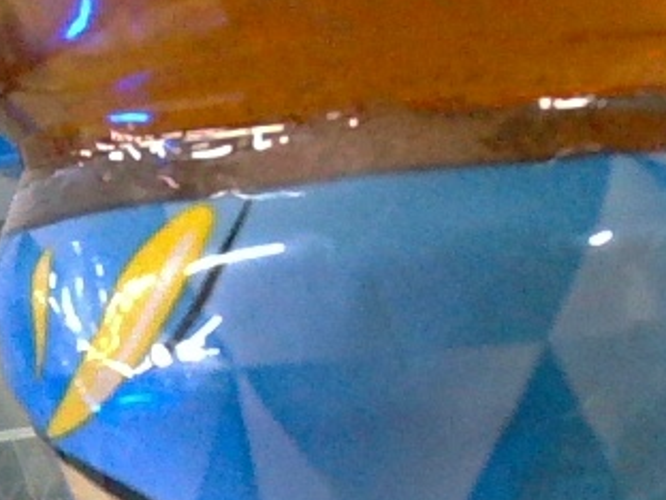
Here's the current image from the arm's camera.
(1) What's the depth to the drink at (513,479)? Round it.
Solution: Roughly 0.05 m
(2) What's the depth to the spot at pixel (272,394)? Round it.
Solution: Roughly 0.05 m
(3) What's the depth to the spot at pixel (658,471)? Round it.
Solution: Roughly 0.06 m
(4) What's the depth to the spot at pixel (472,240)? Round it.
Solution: Roughly 0.05 m
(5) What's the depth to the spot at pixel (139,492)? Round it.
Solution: Roughly 0.05 m
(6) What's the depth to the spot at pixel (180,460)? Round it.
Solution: Roughly 0.05 m
